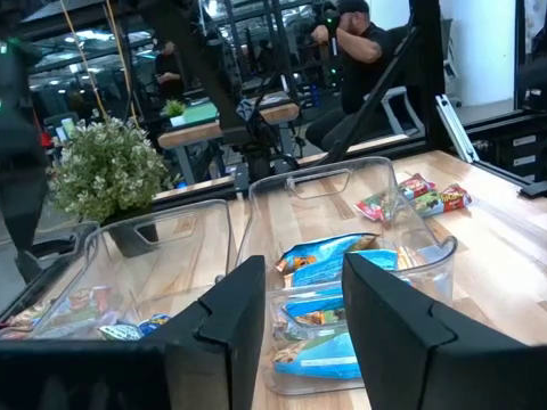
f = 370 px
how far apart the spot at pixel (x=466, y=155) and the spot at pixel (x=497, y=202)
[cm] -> 18.8
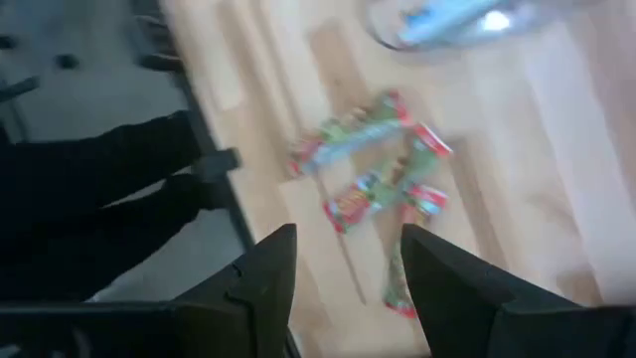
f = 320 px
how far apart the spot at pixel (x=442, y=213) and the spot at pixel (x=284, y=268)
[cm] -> 27.4
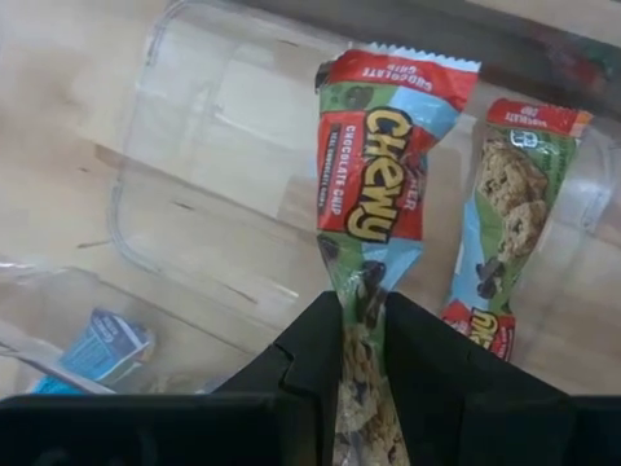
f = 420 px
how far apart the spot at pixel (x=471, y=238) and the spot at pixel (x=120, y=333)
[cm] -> 17.9
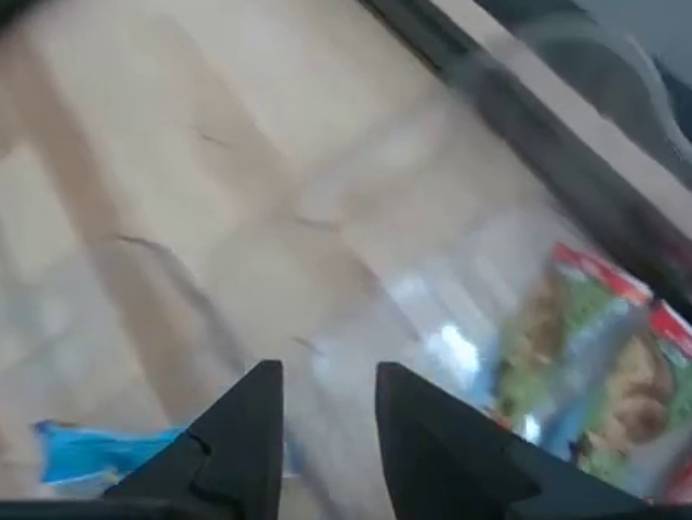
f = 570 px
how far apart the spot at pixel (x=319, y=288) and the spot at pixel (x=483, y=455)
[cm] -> 22.9
